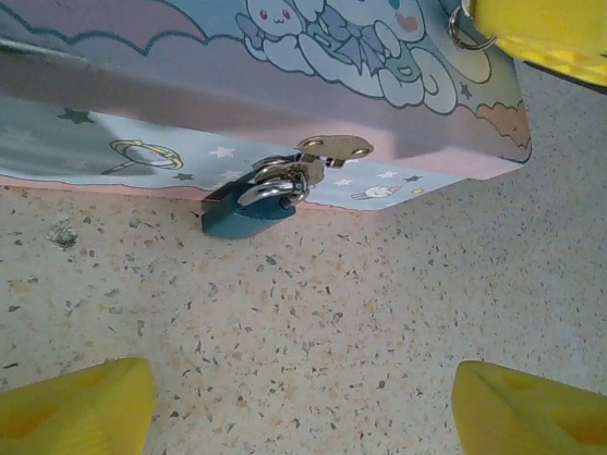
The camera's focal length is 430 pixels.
Let me know the depth of the hasp located at x=326, y=149. (Unit: inches) Maybe 4 inches.
Could you estimate how far the small dark-blue padlock located at x=246, y=208 is from the camera in inches? Somewhere near 5 inches.
Is pixel x=544, y=87 further away from the camera than pixel x=45, y=27? Yes
whether pixel x=262, y=367 is farther from the viewer than the pastel cartoon-printed tin located at x=166, y=32 Yes
